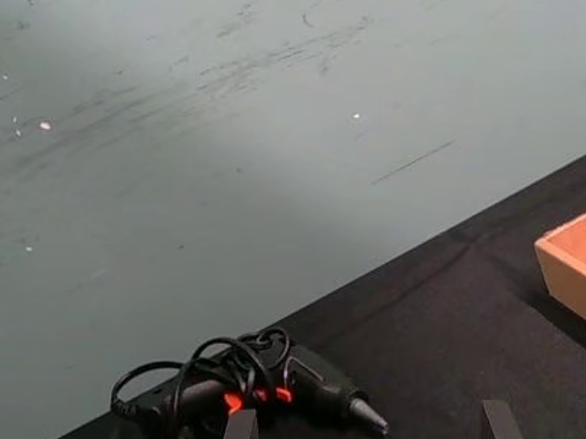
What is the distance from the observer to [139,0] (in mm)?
595

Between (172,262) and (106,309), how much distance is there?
95mm

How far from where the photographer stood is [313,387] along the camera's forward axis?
0.321 metres

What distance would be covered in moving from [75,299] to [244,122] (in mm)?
283

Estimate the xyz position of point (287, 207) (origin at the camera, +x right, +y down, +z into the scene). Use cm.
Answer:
(-0.5, -1.5, 70.2)

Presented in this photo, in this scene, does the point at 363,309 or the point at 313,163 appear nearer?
the point at 363,309

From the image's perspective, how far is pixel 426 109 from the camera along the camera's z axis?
700mm

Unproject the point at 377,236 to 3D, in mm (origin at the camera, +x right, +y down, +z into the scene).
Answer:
(112, 22, 743)

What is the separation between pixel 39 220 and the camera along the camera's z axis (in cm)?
64.5

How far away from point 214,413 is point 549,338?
0.638 ft

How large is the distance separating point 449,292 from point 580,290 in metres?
0.098

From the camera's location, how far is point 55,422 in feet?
2.395

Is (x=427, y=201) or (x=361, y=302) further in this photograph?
(x=427, y=201)

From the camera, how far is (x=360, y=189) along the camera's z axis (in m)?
0.716

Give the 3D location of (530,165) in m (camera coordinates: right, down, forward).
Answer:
(0.330, -0.075, 0.761)

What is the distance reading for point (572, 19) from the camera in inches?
27.62

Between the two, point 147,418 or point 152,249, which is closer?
point 147,418

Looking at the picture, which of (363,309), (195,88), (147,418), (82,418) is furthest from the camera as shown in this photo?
(82,418)

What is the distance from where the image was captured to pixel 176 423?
0.325 m

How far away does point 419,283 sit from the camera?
0.401m

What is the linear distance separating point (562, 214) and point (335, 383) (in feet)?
0.698

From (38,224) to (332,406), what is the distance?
45.8 cm

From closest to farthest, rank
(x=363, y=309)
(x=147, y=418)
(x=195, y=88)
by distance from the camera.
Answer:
(x=147, y=418), (x=363, y=309), (x=195, y=88)
